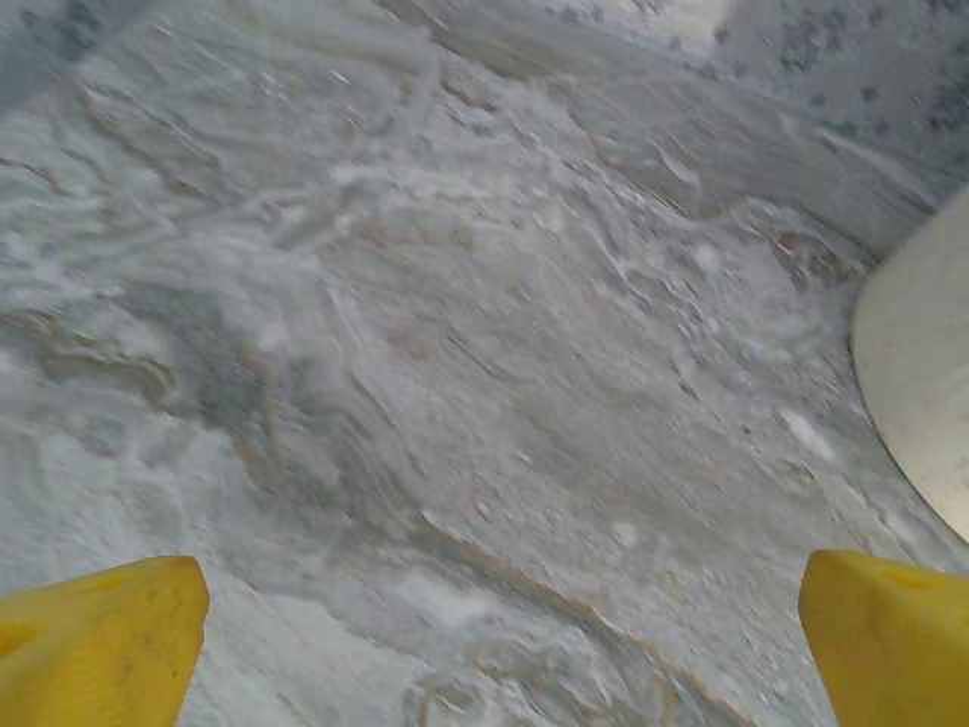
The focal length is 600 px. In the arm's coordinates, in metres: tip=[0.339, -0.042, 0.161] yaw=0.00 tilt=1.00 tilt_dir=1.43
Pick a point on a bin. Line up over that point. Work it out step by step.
Bin: at (916, 379)
Spot straight below the gripper: (414, 662)
Offset right in the image ≈ 0.218 m
Offset up in the image ≈ 0.117 m
Image right, in the arm's axes = (cos(yaw), sin(yaw)) = (cos(0.00), sin(0.00)) = (1.000, 0.000)
Image up, in the arm's axes = (-sin(yaw), cos(yaw)) = (0.000, 1.000)
Move = offset right * image right + offset up * image up = 0.218 * (1.000, 0.000) + 0.117 * (0.000, 1.000) = (0.218, 0.117) m
New position = tip + move = (0.339, -0.042) + (0.218, 0.117) = (0.557, 0.075) m
Distance to move = sqrt(0.218^2 + 0.117^2) = 0.247 m
Lined up before the move (within 0.02 m)? 0.247 >= 0.02, so no
